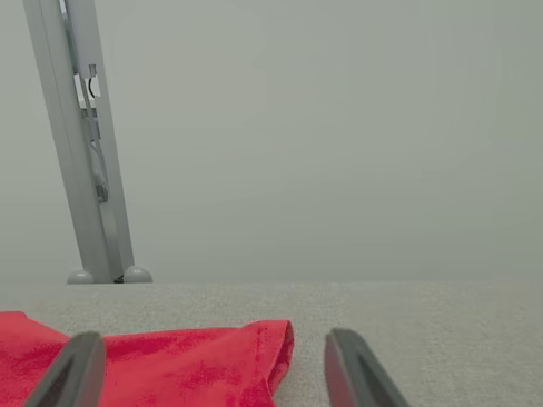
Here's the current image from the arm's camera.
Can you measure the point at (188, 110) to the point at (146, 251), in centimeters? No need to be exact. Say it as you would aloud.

Twenty centimetres

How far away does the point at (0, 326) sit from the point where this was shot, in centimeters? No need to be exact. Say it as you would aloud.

Twenty-nine centimetres

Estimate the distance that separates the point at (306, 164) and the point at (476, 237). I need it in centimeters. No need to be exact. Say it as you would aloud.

Twenty-three centimetres

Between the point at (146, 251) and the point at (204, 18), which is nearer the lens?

The point at (204, 18)

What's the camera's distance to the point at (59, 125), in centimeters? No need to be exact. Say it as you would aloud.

Sixty-seven centimetres

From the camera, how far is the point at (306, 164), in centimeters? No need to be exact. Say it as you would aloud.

Sixty-nine centimetres

